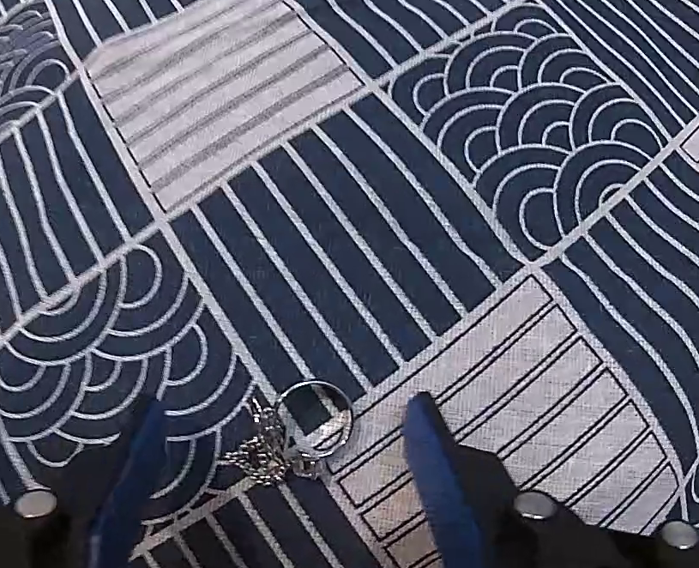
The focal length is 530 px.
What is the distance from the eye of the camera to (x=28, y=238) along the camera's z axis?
0.14 m

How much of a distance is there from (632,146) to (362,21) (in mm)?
99

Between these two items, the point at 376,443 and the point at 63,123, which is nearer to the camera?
the point at 376,443

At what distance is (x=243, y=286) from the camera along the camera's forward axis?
0.456ft

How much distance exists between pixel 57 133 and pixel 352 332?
0.393 feet

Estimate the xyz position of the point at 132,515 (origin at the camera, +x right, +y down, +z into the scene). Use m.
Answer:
(-0.039, 0.043, 0.085)

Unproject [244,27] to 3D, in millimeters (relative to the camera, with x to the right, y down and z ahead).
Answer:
(-35, -89, 165)

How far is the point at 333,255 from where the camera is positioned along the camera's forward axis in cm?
14.1

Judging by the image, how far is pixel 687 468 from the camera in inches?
4.66

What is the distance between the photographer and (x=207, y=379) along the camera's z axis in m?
0.13

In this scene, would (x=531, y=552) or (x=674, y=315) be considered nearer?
(x=531, y=552)

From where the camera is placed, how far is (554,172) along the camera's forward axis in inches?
5.72

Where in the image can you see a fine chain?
(306, 426)

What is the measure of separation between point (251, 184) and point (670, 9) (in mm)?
181

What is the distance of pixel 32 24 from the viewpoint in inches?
6.82

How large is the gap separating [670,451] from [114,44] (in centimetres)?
22.3

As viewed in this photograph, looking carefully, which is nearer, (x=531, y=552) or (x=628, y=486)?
(x=531, y=552)

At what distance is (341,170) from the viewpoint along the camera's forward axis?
14.7 centimetres
